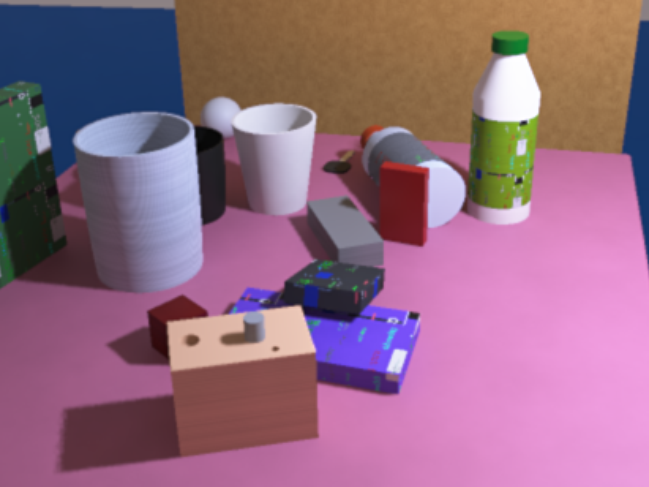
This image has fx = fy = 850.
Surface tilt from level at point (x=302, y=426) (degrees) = 90
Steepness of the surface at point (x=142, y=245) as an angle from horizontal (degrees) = 88
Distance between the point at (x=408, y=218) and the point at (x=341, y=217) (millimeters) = 57
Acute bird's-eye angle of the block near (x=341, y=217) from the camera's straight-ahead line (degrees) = 17
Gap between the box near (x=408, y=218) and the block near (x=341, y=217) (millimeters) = 12
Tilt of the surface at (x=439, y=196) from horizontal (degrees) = 90
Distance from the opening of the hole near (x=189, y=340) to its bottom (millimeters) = 6
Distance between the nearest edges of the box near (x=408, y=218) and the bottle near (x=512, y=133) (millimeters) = 62
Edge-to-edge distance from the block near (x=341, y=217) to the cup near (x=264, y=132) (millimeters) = 23
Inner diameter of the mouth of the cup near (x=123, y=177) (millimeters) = 89
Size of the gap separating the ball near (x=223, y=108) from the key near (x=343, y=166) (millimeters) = 122
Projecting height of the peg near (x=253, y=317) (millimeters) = 14
